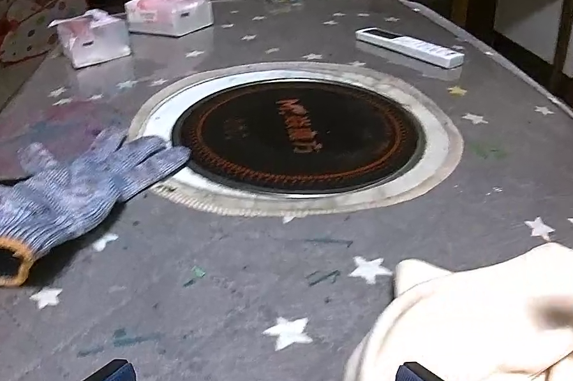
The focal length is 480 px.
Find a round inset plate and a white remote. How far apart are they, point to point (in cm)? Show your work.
Round inset plate: at (272, 136), depth: about 41.8 cm
White remote: at (411, 47), depth: about 57.0 cm
Gap in the image plane: about 25.3 cm
Depth gap = 57.0 - 41.8 = 15.2 cm
Total distance = sqrt(gap in the image plane^2 + depth gap^2) = sqrt(25.3^2 + 15.2^2) = 29.5 cm
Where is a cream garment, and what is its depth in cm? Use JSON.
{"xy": [552, 323], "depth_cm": 20.7}
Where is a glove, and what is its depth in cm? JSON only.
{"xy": [64, 199], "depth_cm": 32.4}
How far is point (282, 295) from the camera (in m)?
0.270
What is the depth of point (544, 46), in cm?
216.0
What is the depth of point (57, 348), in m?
0.243
